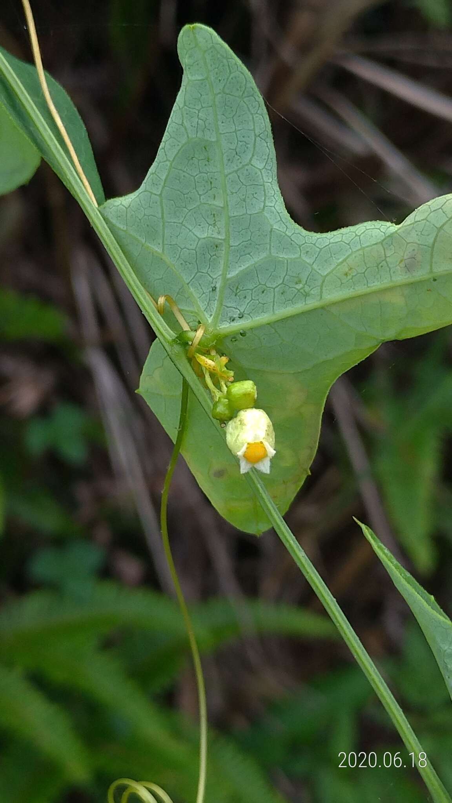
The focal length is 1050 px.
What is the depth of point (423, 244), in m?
0.136
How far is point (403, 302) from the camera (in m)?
0.139
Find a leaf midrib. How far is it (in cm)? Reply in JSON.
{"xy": [224, 197], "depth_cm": 14.2}
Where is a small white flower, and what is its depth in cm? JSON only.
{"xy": [252, 439], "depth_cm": 13.5}
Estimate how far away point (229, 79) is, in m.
0.138
